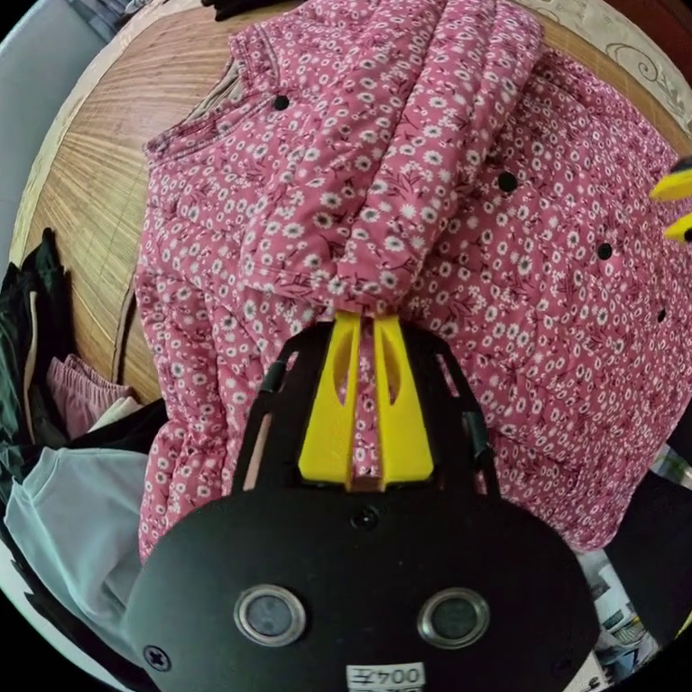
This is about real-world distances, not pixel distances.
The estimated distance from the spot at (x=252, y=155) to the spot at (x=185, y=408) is 23 centimeters.
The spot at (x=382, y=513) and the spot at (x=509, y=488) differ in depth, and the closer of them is the spot at (x=382, y=513).
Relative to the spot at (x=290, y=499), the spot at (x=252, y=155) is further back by 12 centimeters.
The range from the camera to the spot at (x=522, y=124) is 13 centimeters.
